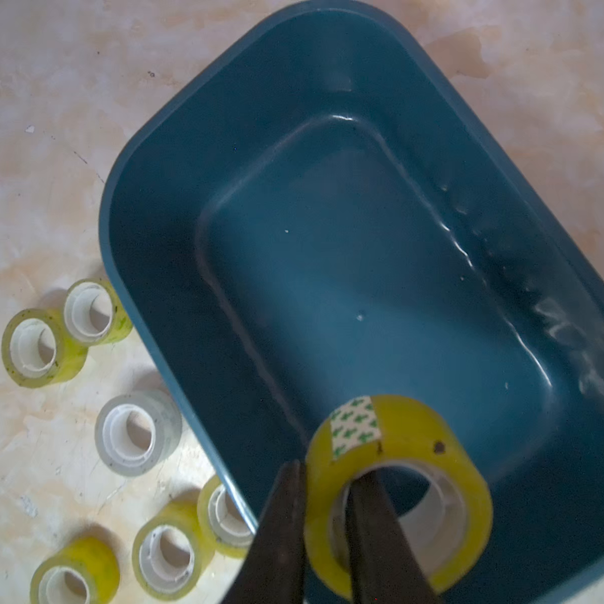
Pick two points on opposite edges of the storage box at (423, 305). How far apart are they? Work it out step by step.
Real size ≈ 16.7 cm
Endpoints: (213, 465), (549, 211)
Size in pixels = √((549 - 213)² + (465 - 211)²) = 421 px
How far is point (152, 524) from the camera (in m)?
0.201
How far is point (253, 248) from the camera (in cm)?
21.4
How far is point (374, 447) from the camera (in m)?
0.078
